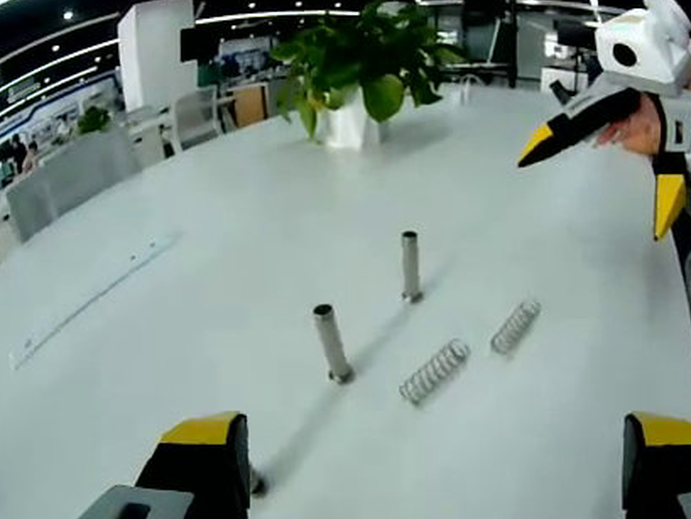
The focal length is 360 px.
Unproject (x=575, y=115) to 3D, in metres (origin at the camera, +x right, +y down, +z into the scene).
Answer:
(0.199, -0.134, 0.254)

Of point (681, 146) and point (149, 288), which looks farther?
point (149, 288)

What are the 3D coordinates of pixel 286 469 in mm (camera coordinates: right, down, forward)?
(-39, 117, 177)

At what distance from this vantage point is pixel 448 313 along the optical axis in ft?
0.859

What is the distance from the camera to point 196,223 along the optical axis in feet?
1.621

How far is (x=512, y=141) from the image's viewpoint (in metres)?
0.650

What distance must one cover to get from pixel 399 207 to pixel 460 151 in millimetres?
262

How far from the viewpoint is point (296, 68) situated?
25.71 inches

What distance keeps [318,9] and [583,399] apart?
6.786m

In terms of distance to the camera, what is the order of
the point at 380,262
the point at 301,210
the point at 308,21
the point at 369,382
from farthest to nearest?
the point at 308,21 > the point at 301,210 > the point at 380,262 > the point at 369,382

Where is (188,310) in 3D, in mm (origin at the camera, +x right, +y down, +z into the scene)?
(-154, 47, 321)

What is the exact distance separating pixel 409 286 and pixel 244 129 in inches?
41.74

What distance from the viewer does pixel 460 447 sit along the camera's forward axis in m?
0.169

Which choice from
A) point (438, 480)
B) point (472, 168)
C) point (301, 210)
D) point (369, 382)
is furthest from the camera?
point (472, 168)

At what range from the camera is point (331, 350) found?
0.210 metres

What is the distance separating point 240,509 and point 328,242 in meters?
0.322

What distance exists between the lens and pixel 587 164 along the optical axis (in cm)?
50.5

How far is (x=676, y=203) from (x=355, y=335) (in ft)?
0.825

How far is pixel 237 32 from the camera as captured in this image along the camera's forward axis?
5.075 meters

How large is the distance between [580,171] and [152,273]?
646 mm

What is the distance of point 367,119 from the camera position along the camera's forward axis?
658 millimetres

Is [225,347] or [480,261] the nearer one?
[225,347]

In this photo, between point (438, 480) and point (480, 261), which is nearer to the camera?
point (438, 480)
